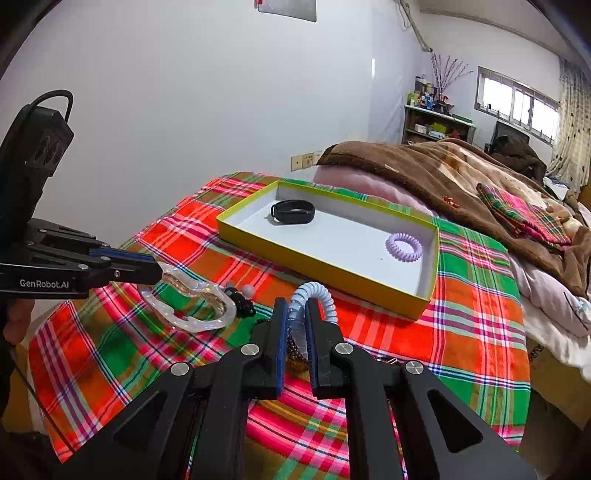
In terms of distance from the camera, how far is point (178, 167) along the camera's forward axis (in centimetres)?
86.3

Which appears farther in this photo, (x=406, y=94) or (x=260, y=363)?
(x=406, y=94)

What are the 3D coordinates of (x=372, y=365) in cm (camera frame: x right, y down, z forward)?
(2.8, 4.1, 6.9)

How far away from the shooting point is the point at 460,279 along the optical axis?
23.6cm

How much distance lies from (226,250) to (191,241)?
0.060 metres

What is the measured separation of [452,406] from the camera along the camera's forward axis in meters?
0.044

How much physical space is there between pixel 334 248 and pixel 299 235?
0.177 feet

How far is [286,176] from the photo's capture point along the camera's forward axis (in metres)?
1.303

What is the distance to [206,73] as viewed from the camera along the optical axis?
69.9 centimetres

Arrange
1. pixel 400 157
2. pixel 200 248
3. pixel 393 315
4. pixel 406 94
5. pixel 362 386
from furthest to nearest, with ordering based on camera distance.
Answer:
pixel 406 94
pixel 400 157
pixel 200 248
pixel 393 315
pixel 362 386

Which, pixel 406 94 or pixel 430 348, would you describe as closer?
pixel 430 348

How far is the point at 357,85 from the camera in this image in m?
1.260

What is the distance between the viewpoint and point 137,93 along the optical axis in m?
0.560

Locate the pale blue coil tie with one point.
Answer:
(317, 295)

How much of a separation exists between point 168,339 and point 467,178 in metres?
0.949

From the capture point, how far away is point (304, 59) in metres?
0.929

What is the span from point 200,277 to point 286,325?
0.618ft

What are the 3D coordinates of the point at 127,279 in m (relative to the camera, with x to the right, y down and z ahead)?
(-0.117, 0.022, 0.127)
